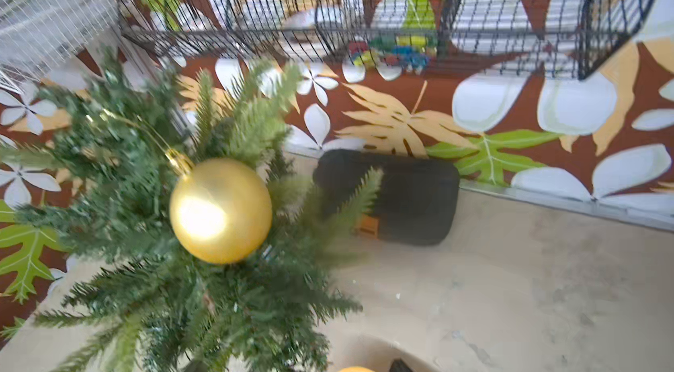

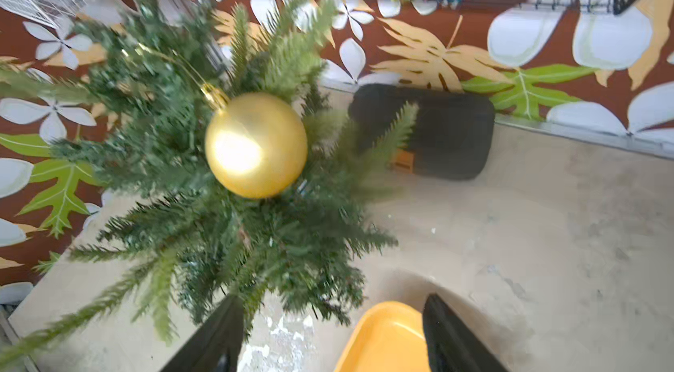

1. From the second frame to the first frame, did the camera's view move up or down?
up
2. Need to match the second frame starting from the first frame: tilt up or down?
down
